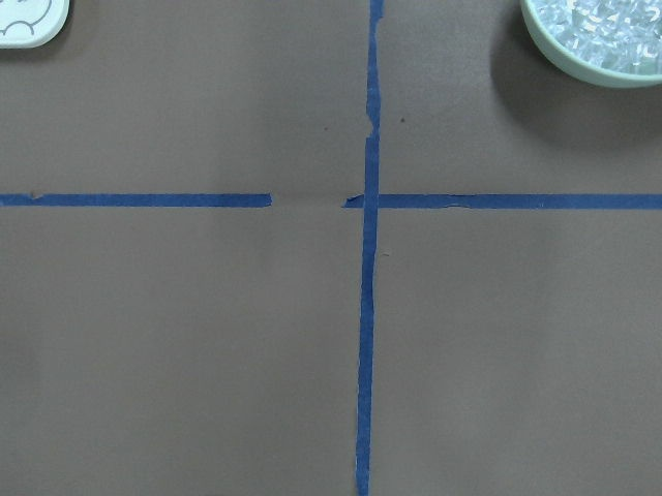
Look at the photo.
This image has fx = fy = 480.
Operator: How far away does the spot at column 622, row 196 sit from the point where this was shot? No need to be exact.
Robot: 12 inches
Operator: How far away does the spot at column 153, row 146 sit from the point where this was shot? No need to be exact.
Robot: 14 inches
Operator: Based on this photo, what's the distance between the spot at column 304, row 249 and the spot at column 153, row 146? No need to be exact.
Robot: 6 inches
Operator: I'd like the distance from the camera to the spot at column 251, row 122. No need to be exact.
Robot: 14 inches
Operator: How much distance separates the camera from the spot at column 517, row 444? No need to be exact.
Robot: 12 inches
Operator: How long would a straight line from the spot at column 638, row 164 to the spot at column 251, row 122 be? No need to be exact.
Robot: 10 inches
